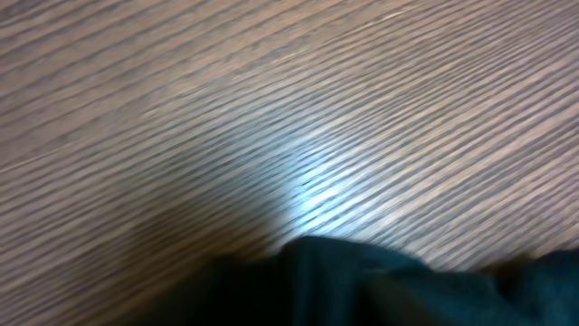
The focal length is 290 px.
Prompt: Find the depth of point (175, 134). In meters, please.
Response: 0.111 meters

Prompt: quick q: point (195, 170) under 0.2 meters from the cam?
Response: yep

